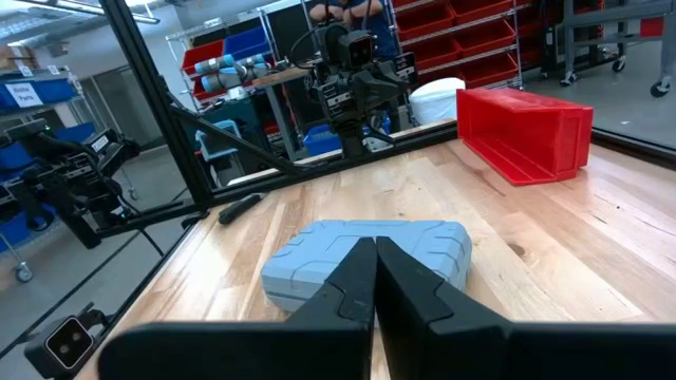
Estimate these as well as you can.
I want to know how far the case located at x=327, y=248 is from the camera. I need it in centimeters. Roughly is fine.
37 cm

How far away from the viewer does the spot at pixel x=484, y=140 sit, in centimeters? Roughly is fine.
64 cm

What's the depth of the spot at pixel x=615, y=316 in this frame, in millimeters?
253 mm

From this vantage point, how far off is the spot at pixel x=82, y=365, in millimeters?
373 mm

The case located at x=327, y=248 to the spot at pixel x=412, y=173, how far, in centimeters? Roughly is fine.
30 cm

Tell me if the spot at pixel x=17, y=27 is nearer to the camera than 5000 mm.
yes

